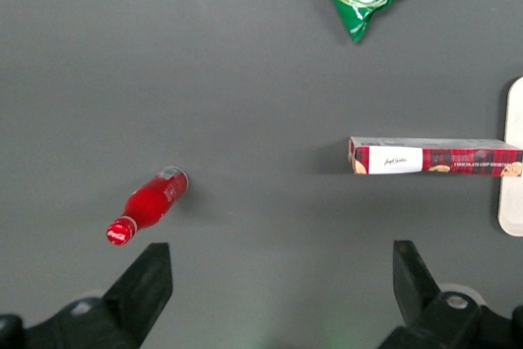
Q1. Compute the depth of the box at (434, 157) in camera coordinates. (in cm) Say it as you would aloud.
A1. fifty-two centimetres

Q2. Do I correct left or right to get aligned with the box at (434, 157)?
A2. right

